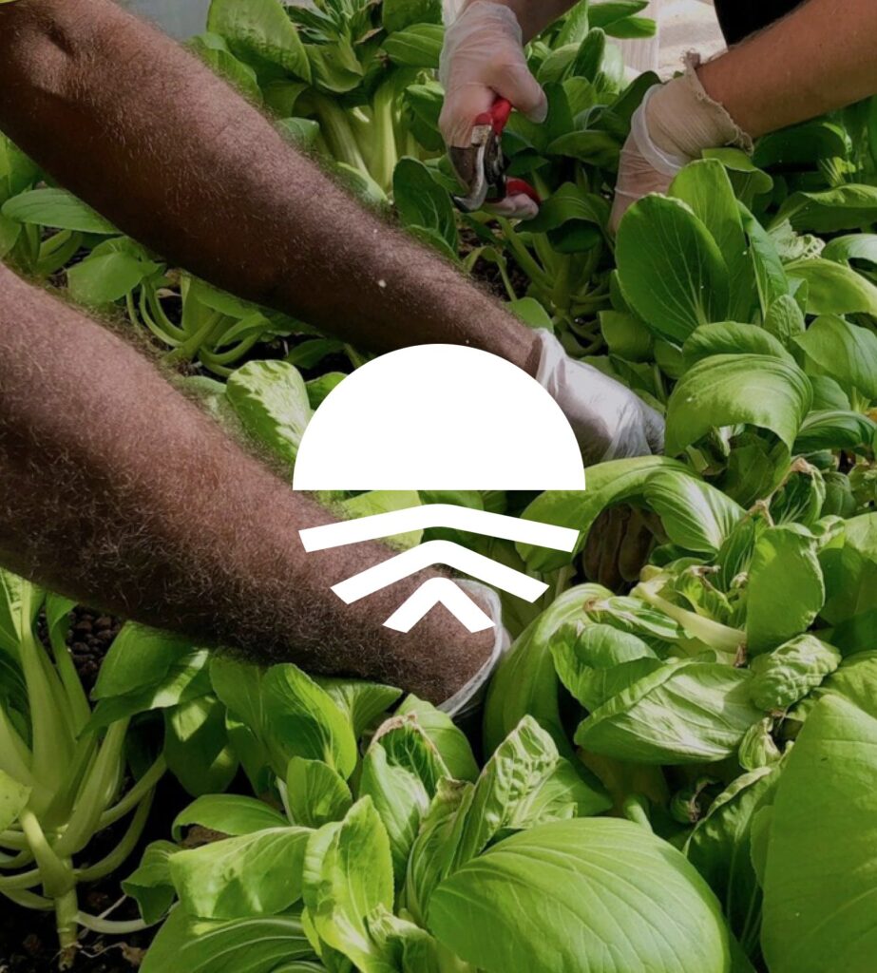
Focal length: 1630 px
i wonder if the plant stem at x=94, y=792 is wider than 0.2 ft
Nope.
Distance between the plant stem at x=94, y=792 and the red-handled pruning shears at x=486, y=162 please
Roughly 2.0 ft.
